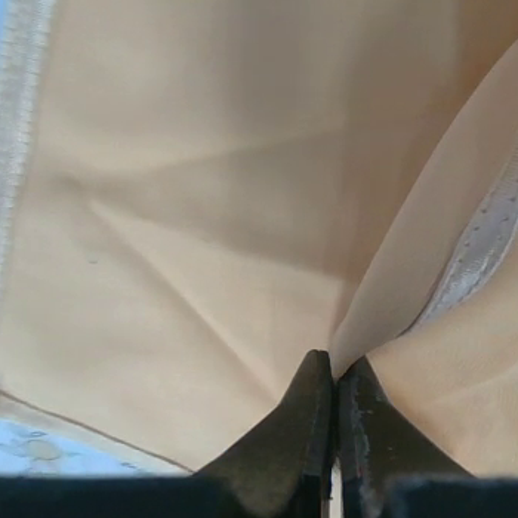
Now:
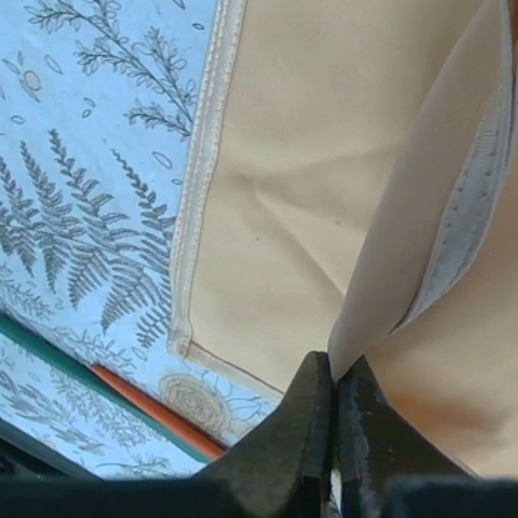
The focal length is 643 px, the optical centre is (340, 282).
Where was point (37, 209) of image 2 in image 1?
out of view
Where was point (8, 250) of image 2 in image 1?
out of view
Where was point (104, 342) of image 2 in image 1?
out of view
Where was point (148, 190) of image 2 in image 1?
out of view
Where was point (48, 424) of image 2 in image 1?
out of view
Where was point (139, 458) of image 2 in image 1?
out of view
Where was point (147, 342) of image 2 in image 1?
out of view
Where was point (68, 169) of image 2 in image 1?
out of view
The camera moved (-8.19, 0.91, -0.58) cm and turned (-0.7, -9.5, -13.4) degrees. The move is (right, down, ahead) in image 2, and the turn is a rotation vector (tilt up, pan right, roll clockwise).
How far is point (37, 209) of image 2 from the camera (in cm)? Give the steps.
Same point in image 1: out of view, so can't triangulate
Depth by eye ≈ 27.7 cm
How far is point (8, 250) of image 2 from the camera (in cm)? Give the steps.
Same point in image 1: out of view, so can't triangulate
Depth by eye ≈ 30.0 cm
